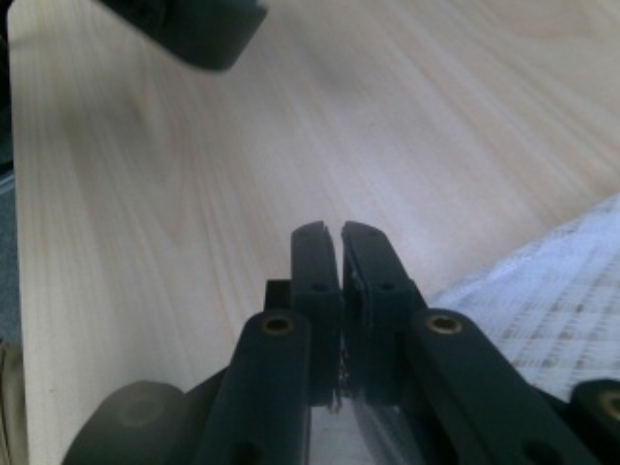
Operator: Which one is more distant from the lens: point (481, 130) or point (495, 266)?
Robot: Point (481, 130)
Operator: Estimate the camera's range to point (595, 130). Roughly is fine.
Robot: 150 millimetres
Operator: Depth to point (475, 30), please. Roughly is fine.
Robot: 181 millimetres
